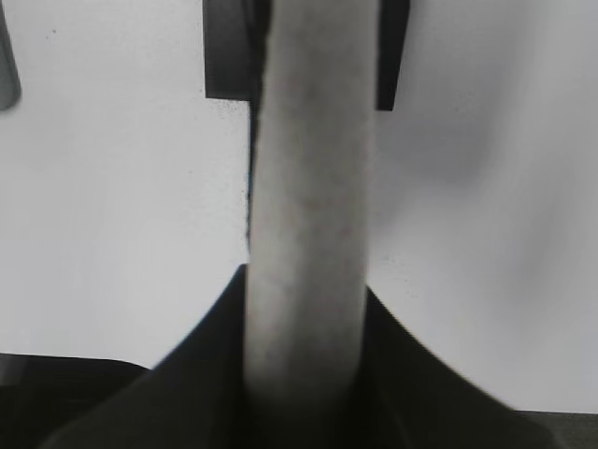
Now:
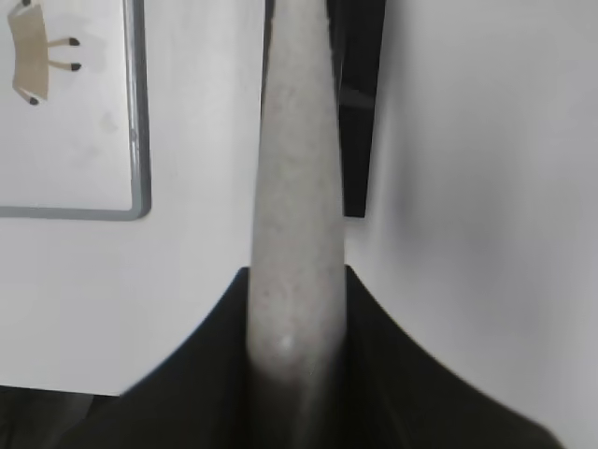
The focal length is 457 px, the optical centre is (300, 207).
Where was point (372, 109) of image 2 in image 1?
out of view
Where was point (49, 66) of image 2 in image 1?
out of view
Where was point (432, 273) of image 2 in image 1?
[504, 200]
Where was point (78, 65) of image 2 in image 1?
out of view
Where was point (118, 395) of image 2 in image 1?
[36, 352]
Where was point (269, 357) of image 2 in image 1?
moved
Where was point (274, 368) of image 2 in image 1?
moved
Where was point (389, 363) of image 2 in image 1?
on the gripper
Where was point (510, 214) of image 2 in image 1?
out of view
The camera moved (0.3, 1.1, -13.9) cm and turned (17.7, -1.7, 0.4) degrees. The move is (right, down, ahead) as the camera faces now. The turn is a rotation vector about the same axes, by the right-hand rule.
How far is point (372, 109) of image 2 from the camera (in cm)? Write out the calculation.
In image 1: out of view, so can't triangulate
Depth by eye: about 30.5 cm
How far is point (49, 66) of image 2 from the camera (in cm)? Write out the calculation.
In image 1: out of view, so can't triangulate
Depth by eye: about 30.3 cm
